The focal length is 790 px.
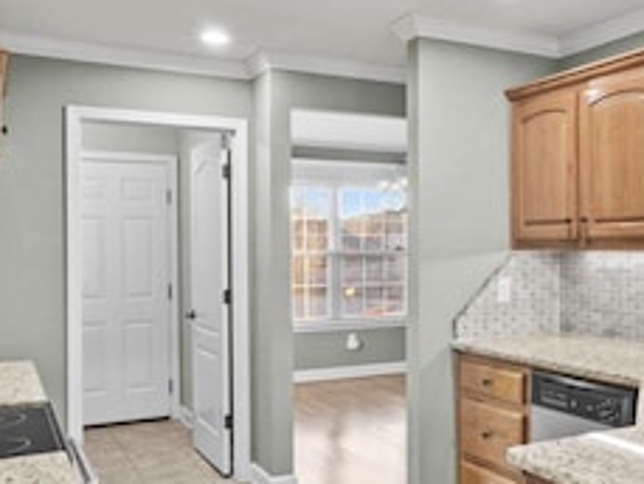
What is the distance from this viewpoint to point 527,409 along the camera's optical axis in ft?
10.9

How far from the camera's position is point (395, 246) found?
353 inches

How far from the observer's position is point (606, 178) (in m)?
3.28

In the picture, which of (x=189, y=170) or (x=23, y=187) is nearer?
(x=23, y=187)

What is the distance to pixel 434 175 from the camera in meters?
3.80

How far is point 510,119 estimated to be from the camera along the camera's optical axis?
3944 mm

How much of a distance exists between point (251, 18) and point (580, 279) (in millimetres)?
2061

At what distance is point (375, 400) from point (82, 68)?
13.3ft

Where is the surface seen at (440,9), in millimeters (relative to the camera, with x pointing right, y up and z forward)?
(563, 1067, 3652)

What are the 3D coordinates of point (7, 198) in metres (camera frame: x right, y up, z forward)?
(-1.53, 0.21, 4.47)

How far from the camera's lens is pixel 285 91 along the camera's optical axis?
465 centimetres

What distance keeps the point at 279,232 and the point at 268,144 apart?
1.61ft

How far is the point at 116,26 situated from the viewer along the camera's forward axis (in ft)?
13.8

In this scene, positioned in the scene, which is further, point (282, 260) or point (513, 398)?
point (282, 260)

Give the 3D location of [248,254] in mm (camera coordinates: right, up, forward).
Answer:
(-387, -81, 4898)

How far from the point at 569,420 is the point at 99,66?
312 centimetres

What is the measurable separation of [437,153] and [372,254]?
516cm

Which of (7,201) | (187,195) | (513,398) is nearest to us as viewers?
(513,398)

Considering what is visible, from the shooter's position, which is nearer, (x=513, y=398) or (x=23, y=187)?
(x=513, y=398)

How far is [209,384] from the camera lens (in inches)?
212

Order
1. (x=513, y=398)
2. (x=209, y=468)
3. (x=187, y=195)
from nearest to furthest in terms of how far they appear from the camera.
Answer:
(x=513, y=398)
(x=209, y=468)
(x=187, y=195)

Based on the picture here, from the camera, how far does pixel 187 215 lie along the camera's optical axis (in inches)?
252

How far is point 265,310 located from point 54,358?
109 cm
